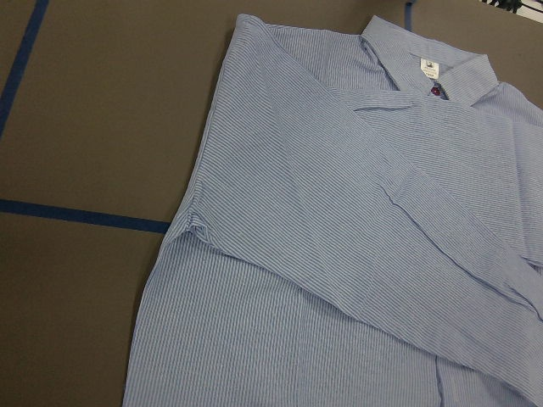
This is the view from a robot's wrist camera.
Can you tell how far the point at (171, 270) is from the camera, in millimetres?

315

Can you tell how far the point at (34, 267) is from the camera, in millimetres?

289

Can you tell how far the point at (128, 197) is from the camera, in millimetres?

325

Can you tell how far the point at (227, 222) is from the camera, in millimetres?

341

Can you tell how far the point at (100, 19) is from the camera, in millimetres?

374

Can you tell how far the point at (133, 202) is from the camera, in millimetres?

325

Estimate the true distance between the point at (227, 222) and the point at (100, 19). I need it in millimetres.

231

